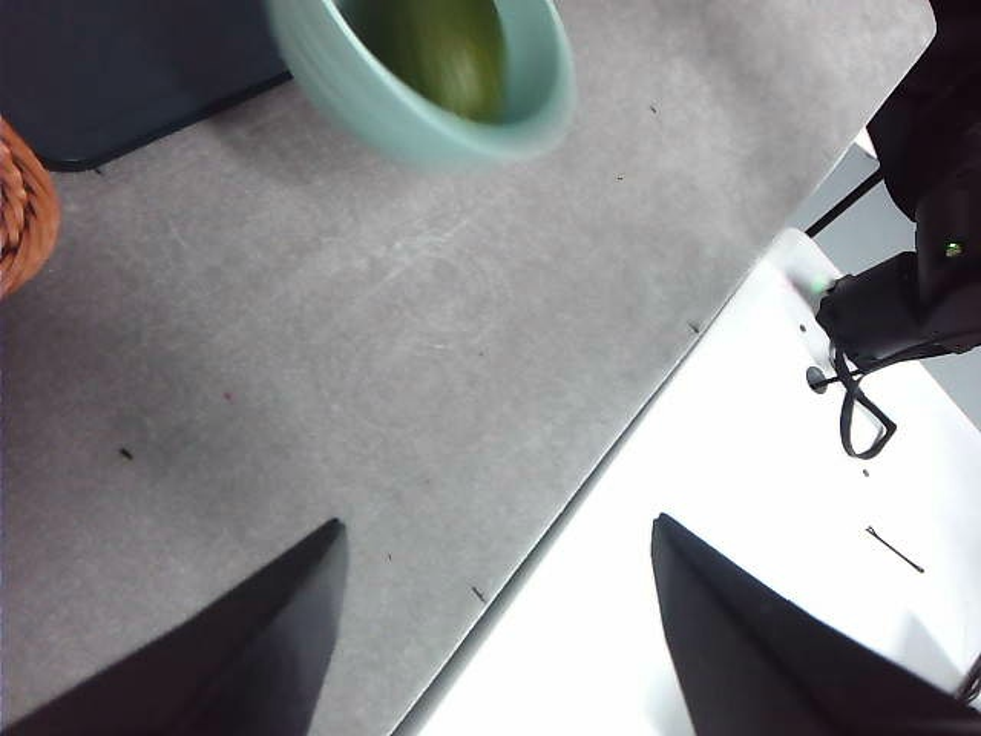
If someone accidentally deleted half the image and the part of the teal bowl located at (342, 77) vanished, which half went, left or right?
Left

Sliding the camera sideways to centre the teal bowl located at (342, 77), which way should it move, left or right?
Left

